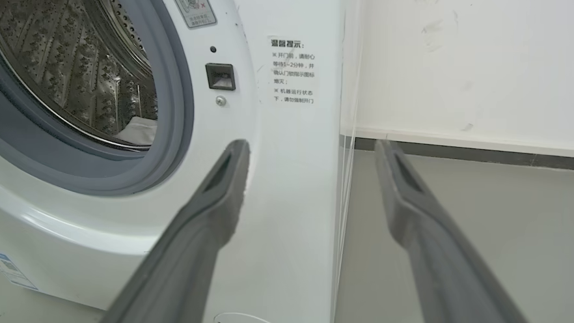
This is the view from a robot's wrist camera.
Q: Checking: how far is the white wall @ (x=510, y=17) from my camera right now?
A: 25.3 in
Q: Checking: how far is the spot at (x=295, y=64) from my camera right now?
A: 8.4 in
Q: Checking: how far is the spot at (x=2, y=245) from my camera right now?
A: 20.9 in
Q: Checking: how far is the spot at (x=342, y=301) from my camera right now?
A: 23.9 in
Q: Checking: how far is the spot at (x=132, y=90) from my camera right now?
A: 24.4 in
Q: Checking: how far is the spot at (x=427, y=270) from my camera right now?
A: 2.9 in
